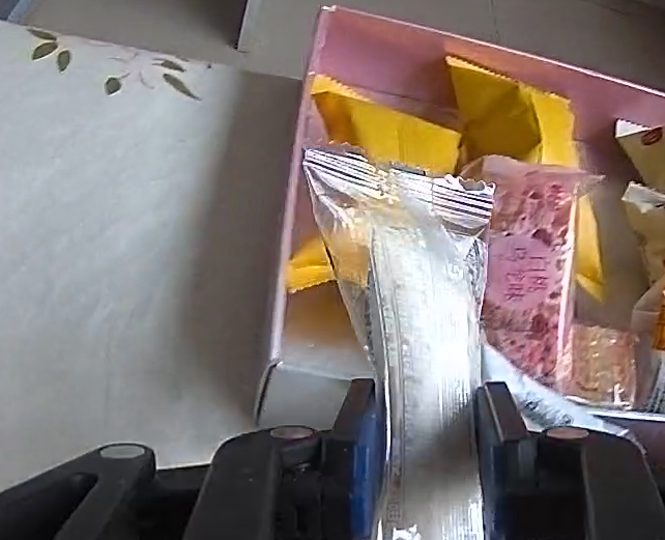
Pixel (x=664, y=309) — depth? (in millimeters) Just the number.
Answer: 282
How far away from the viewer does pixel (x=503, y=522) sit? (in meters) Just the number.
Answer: 0.10
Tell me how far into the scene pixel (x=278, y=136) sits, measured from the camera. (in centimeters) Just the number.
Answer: 34
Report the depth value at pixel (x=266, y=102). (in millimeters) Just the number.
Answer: 355
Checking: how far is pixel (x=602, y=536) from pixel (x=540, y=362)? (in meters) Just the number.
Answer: 0.19
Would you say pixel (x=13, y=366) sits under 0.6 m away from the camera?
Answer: Yes
